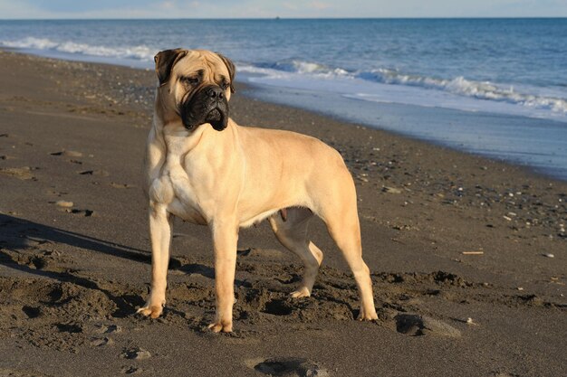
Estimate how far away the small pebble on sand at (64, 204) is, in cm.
780.1
